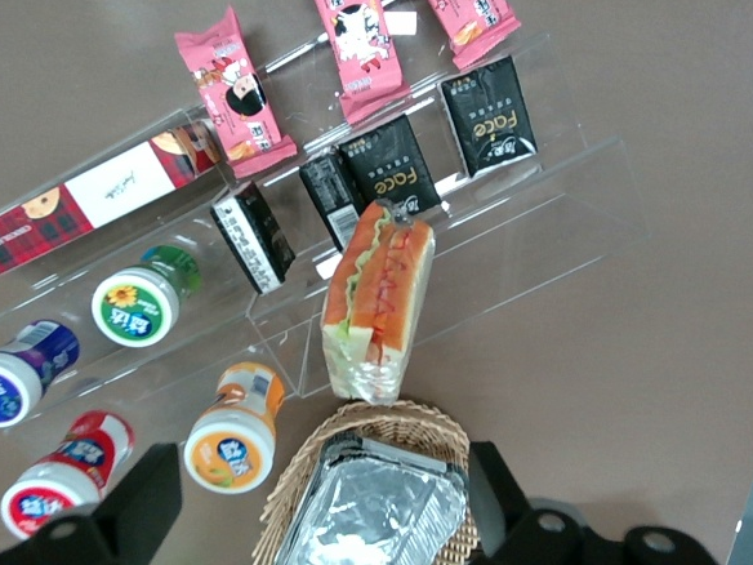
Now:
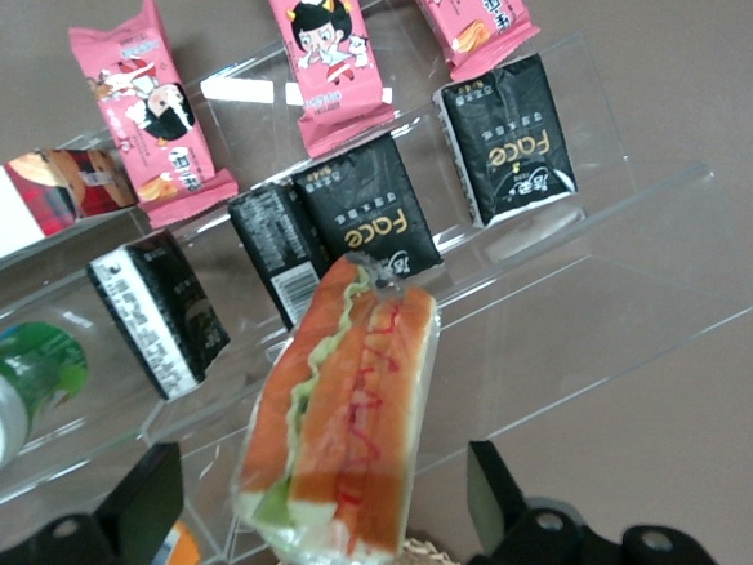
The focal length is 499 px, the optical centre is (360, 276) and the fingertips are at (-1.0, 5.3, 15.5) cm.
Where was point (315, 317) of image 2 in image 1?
[357, 240]
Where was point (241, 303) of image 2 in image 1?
[299, 232]
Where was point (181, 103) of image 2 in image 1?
[256, 89]
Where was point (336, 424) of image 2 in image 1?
[372, 295]
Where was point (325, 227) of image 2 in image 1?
[361, 180]
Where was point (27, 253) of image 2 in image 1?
[156, 198]
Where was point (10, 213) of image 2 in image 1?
[154, 173]
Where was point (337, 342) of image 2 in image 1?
[371, 254]
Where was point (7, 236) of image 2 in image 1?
[150, 188]
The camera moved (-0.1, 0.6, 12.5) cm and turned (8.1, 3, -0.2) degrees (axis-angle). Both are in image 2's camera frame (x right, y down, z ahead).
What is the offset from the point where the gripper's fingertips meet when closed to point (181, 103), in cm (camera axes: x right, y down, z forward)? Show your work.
Match in image 1: (256, 89)
Lens distortion: small
Without the rotation = (256, 89) rotated by (-8.1, -3, 0.2) degrees = (234, 164)
Shift in y = 164 - 103 = 61 px
Pixels from centre = 164 - 276 = -112 px
Depth = (focal length * move down - pixels from centre * move ahead) / shift = (499 * 0.6 - (-112) * 12.5) / 61 = (299.4 - (-1400)) / 61 = 1699.4 / 61 = 27.9 cm
Right of the camera ~ -10.1 cm
Down from the camera ~ -9.8 cm
From the fingertips = (right, down, depth) - fingertips = (-10.1, -9.8, 27.9) - (-1.0, 5.3, 15.5) = (-9.1, -15.1, 12.4) cm
Between the fingers? no
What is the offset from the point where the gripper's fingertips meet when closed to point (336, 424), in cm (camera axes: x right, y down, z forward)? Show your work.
Match in image 1: (372, 295)
Lens distortion: small
Without the rotation = (372, 295) rotated by (-8.1, -3, 0.2) degrees = (346, 367)
Shift in y = 367 - 424 = -57 px
Pixels from centre = 367 - 276 = 91 px
Depth = (focal length * move down - pixels from centre * move ahead) / shift = (499 * 0.6 - 91 * 12.5) / (-57) = (299.4 - 1137.5) / (-57) = -838.1 / (-57) = 14.7 cm
Right of the camera = (x - centre x) * depth / focal length = (336 - 360) * 14.7 / 499 = -0.7 cm
Down from the camera = (y - centre y) * depth / focal length = (424 - 276) * 14.7 / 499 = 4.4 cm
From the fingertips = (right, down, depth) - fingertips = (-0.7, 4.4, 14.7) - (-1.0, 5.3, 15.5) = (0.3, -0.9, -0.8) cm
Between the fingers? maybe
